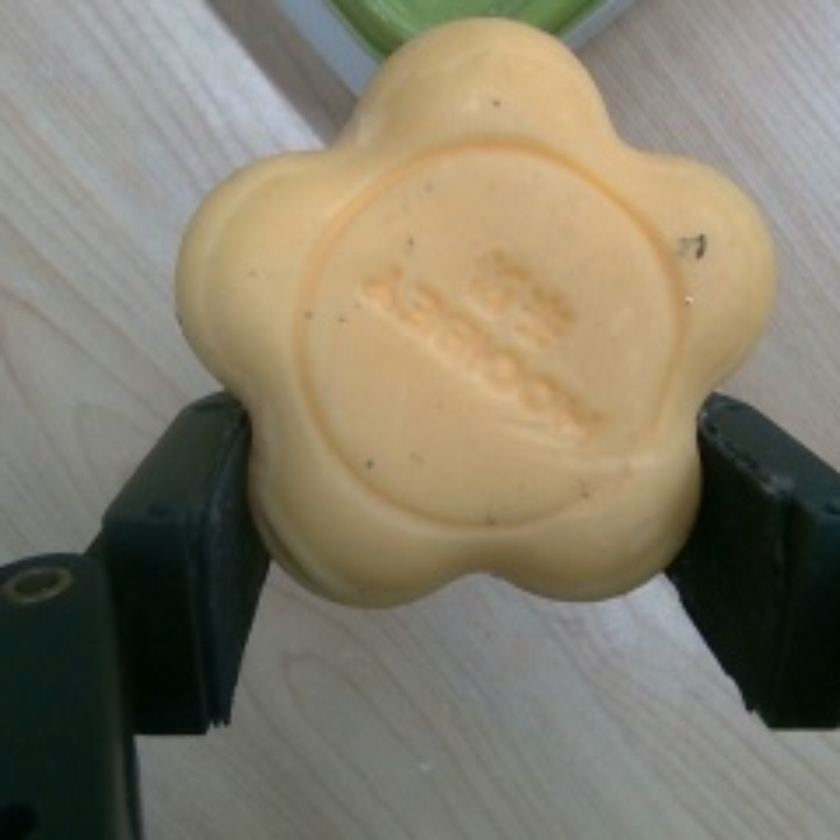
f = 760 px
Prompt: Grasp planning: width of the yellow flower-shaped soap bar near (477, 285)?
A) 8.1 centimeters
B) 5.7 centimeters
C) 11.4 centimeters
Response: B

